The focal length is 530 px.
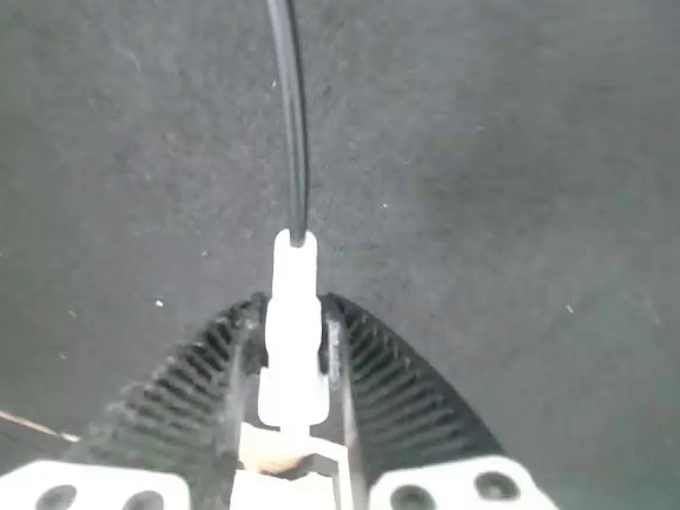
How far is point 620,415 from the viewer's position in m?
0.219

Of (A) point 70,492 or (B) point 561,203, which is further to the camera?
(B) point 561,203

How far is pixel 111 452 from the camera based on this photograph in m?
0.081

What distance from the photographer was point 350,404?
0.310 feet

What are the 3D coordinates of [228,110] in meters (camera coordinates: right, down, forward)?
(-0.033, -0.043, 0.155)

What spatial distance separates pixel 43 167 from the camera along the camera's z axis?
0.168m

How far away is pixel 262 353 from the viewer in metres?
0.119

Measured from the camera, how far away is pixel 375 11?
0.139 metres

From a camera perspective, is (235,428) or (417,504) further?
(235,428)

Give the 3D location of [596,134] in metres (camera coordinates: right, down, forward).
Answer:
(0.074, -0.035, 0.156)

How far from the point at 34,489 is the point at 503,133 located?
0.459 feet

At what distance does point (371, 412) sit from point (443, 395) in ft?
0.044

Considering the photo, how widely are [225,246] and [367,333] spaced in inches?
3.31

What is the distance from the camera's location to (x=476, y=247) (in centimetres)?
17.9

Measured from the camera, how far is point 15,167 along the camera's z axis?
16.8 centimetres

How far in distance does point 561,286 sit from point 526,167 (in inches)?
1.90
